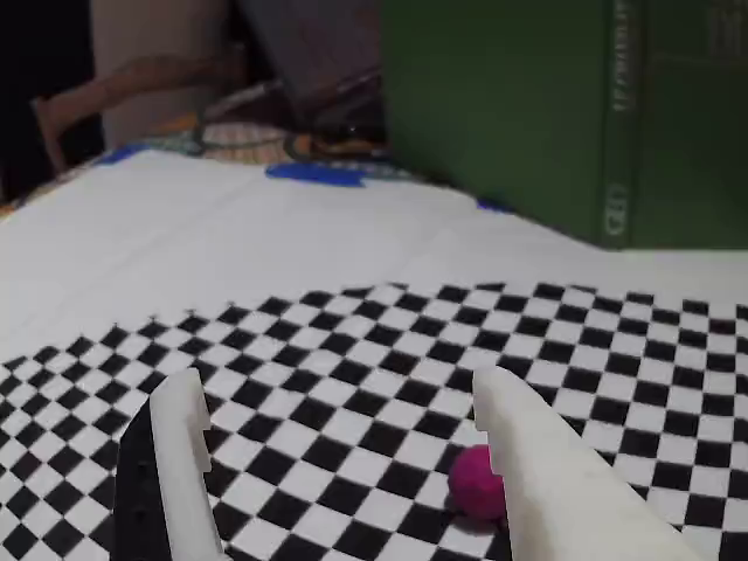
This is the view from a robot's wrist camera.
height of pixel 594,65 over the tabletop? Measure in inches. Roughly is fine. It's 5 in up.
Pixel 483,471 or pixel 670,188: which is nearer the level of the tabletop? It's pixel 483,471.
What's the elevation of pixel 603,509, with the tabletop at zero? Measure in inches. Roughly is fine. Its height is 6 in.
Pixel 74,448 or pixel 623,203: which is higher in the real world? Pixel 623,203 is higher.
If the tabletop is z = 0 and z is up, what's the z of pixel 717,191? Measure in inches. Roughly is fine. It's 2 in up.
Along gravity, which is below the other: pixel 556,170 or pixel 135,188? It's pixel 135,188.
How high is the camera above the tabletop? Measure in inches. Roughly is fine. The camera is at 9 in.
